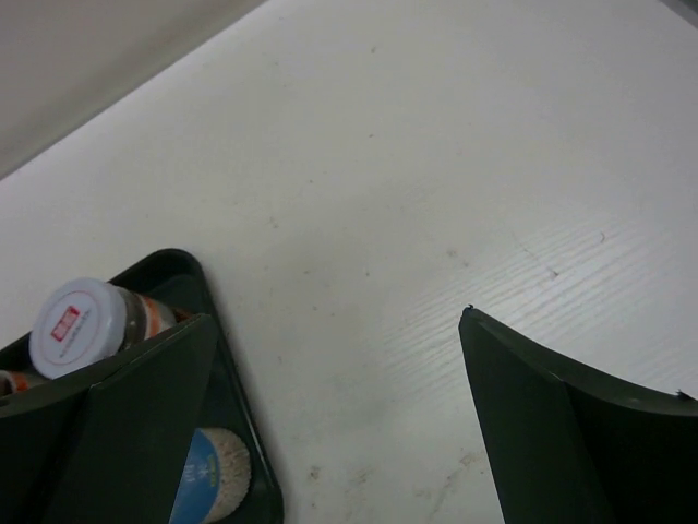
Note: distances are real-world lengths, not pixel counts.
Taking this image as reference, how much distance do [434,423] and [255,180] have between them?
24.0 cm

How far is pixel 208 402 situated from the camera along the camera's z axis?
1.029 ft

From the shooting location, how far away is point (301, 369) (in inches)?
11.86

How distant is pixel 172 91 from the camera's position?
1.437ft

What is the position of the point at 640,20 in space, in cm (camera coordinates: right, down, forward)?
(21.3, -18.0, 31.2)

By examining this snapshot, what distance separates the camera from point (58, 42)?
16.21 inches

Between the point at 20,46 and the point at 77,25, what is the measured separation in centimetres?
5.6

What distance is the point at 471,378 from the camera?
13.5 cm

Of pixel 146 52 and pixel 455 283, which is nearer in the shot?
pixel 455 283

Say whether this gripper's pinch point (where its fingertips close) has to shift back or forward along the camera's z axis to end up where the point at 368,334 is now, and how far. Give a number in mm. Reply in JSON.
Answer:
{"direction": "forward", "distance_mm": 146}

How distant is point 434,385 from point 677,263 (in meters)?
0.163

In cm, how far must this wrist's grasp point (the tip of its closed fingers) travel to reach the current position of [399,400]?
14.7

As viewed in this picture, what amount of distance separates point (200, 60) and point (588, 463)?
0.488 metres

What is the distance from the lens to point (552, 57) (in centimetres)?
32.3

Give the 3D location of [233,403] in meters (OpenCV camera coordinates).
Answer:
(-0.084, 0.099, 0.307)

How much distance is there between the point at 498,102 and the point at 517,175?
6.5 centimetres

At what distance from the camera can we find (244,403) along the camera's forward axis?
28.3cm

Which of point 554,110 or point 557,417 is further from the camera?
point 554,110

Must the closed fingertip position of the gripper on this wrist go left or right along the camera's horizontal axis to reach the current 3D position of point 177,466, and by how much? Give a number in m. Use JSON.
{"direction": "left", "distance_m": 0.042}

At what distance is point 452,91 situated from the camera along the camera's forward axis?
0.339m

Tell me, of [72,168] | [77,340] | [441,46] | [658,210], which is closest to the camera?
[77,340]

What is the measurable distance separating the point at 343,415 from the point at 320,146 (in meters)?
0.213

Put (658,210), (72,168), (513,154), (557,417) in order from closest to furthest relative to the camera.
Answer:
(557,417) → (658,210) → (513,154) → (72,168)

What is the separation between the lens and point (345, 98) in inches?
14.52

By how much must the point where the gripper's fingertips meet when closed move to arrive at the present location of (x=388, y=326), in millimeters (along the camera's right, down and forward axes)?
(31, 22, 144)

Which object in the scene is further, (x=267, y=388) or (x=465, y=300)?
(x=267, y=388)

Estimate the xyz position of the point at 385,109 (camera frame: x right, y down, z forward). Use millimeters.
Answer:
(29, -128, 352)
